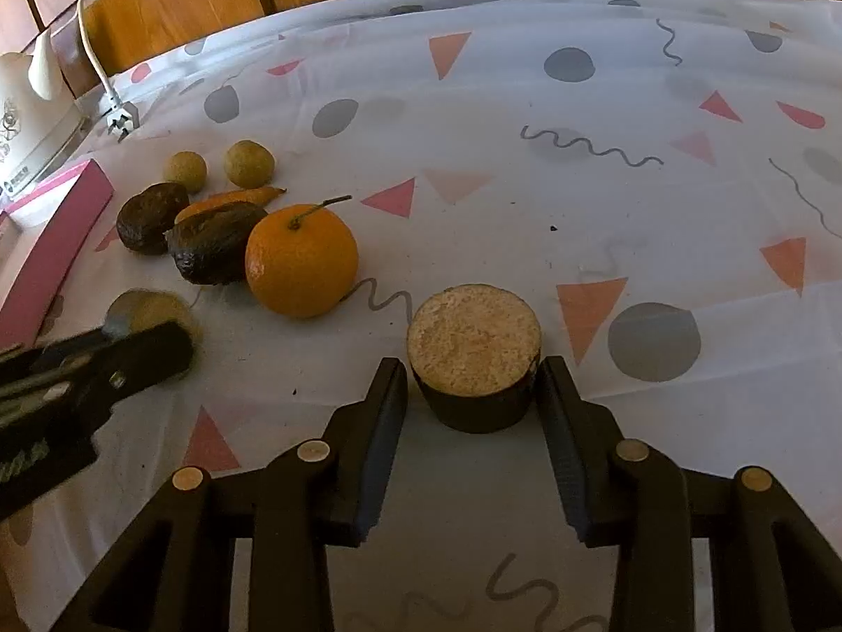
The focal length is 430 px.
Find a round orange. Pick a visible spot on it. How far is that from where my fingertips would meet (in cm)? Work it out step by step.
Where the fingertips would meet: at (473, 371), depth ≈ 12.9 cm
Round orange: at (298, 272), depth ≈ 13.0 cm
Ahead = object depth - fingertip depth = 13.0 - 12.9 = 0.1 cm
Right of the fingertips ≈ -5.6 cm
Down from the fingertips ≈ -3.0 cm
Distance = sqrt(ahead^2 + right^2 + down^2) = sqrt(0.1^2 + (-5.6)^2 + (-3.0)^2) = 6.4 cm
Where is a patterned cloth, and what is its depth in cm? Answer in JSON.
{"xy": [733, 199], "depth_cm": 15.9}
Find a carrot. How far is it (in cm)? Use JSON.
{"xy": [268, 193], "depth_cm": 19.3}
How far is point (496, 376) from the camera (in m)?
0.10
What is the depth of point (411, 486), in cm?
10.5
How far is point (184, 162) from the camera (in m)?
0.20
